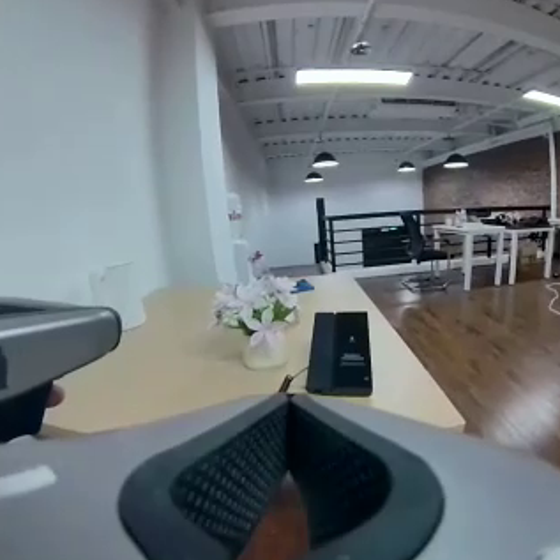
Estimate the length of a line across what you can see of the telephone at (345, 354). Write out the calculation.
True size ≈ 11.4 cm
Endpoints: (310, 354), (370, 354)
Apparent size = 370 - 310 = 60 px
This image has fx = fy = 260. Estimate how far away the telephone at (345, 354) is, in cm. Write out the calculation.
Distance from the camera = focal length * true size / apparent size = 260 * 11.4 / 60 = 49.4 cm
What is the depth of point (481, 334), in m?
1.88
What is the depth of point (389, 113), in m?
4.01
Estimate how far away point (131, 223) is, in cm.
116.0
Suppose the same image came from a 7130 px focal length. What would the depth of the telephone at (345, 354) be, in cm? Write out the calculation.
Distance from the camera = focal length * true size / apparent size = 7130 * 11.4 / 60 = 1354.7 cm
